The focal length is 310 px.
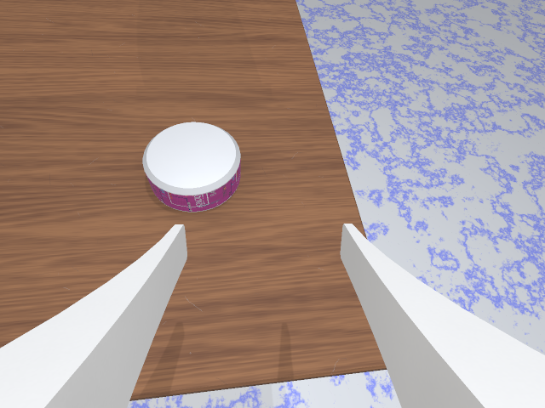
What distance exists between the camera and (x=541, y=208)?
149.0cm

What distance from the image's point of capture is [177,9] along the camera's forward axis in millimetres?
467

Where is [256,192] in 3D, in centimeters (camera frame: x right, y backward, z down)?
(-1.5, -30.1, -1.1)

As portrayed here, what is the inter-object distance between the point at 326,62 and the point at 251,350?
6.769ft

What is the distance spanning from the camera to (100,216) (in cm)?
27.3

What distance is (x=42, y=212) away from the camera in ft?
0.889

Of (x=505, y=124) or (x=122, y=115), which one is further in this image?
(x=505, y=124)

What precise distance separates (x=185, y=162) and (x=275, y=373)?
0.180 m

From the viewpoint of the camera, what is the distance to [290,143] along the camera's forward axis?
33.9 cm

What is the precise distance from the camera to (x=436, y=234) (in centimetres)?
136.4

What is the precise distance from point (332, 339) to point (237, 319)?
0.073 m

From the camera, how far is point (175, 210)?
283 millimetres

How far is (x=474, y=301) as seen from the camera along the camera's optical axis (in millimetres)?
1213

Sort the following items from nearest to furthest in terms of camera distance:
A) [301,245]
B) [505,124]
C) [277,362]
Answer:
[277,362] < [301,245] < [505,124]

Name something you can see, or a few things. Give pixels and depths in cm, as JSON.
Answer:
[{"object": "can", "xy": [192, 166], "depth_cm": 26.7}]

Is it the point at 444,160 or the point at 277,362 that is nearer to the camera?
the point at 277,362

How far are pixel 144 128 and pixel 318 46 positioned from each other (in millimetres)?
2050

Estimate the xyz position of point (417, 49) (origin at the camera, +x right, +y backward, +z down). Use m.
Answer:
(1.004, -2.161, -1.069)
